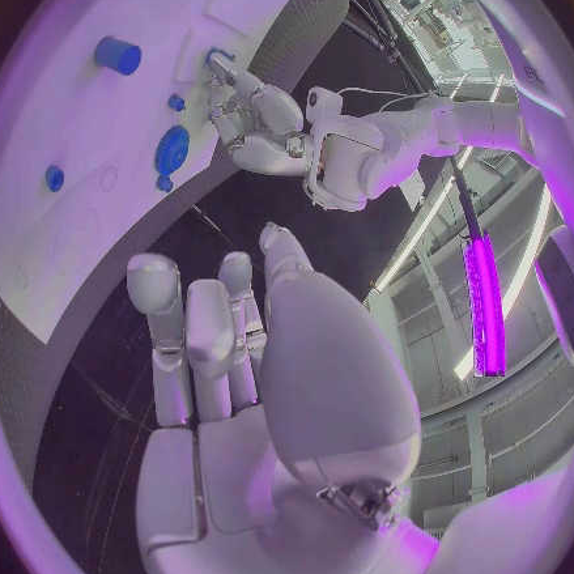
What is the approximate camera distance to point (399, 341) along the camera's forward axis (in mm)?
2536

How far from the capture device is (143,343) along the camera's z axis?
0.62 m

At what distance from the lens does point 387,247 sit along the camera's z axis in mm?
1139

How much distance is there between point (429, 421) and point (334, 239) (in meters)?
1.78

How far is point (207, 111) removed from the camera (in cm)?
21.7

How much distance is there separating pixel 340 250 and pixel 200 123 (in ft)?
3.41

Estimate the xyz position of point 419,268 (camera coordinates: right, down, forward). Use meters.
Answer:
(2.169, -0.262, 2.422)

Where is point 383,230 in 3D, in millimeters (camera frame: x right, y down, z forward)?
(661, -314, 1084)

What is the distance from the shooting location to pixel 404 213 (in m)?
1.04

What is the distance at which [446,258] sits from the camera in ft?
7.71

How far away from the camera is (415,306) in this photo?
266.1cm

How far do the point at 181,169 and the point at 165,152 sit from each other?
9.2 cm

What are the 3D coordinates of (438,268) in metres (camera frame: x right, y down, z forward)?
(2.674, -0.289, 2.432)

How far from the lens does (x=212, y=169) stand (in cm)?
39.6

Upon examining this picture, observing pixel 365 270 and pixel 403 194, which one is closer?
pixel 403 194

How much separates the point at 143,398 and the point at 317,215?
117.7 centimetres

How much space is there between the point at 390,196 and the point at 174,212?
3.866ft

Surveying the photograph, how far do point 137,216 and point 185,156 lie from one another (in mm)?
102

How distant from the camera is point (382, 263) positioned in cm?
118.7
